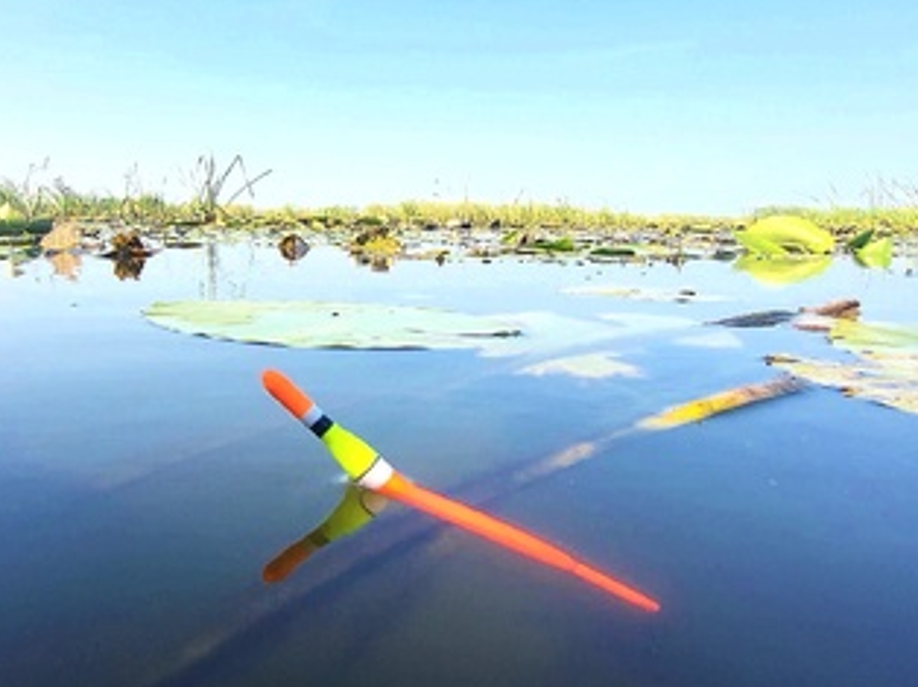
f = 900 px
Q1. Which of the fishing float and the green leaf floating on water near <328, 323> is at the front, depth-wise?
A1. the fishing float

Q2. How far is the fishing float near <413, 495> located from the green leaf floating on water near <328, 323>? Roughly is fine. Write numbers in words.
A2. eleven inches

